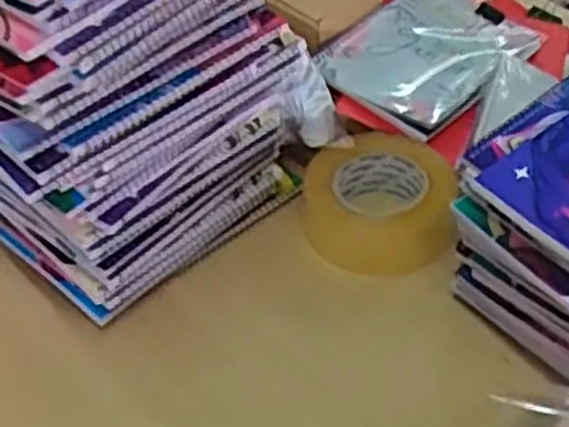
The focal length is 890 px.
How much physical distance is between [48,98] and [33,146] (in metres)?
0.035

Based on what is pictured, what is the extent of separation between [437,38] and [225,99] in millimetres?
369

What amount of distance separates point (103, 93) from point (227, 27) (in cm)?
12.3

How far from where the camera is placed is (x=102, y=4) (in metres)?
0.551

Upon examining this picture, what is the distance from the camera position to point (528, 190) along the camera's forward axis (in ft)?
2.008

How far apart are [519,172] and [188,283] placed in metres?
0.322

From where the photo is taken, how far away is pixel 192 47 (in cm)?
66.0

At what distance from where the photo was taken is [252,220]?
82.3 cm

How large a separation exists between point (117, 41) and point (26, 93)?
0.225 feet

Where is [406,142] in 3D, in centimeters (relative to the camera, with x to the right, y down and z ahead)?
(11.5, -6.8, 83.0)

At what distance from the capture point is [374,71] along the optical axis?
3.163 ft

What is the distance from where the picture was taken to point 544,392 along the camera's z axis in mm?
688

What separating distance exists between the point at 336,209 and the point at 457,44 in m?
0.303

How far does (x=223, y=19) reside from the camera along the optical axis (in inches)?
26.83

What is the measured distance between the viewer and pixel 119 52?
0.584 metres

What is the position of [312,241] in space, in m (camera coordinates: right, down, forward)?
(0.026, 0.024, 0.798)

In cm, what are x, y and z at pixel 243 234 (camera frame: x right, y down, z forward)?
(-3.6, 1.8, 81.7)

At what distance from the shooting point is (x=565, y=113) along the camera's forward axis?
67.3 centimetres
